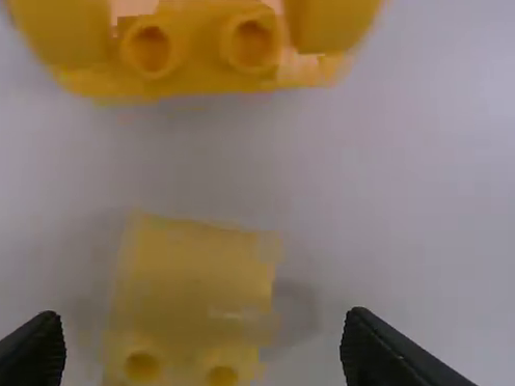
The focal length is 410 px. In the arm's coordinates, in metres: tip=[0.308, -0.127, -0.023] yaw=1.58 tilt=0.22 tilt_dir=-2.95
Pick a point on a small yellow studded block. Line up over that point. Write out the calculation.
Small yellow studded block: at (193, 278)
Going straight down, the gripper lands at: (203, 331)
Offset right in the image ≈ -0.002 m
Offset up in the image ≈ 0.014 m
Image right, in the arm's axes = (cos(yaw), sin(yaw)) = (cos(1.58), sin(1.58)) = (-0.009, 1.000)
Image up, in the arm's axes = (-sin(yaw), cos(yaw)) = (-1.000, -0.009)
Move = offset right * image right + offset up * image up = -0.002 * (-0.009, 1.000) + 0.014 * (-1.000, -0.009) = (-0.014, -0.002) m
Goal = tip + move = (0.308, -0.127) + (-0.014, -0.002) = (0.294, -0.129) m
Distance to move = sqrt((-0.014)^2 + (-0.002)^2) = 0.014 m
Lined up before moving (within 0.02 m)? 0.014 < 0.02, so yes
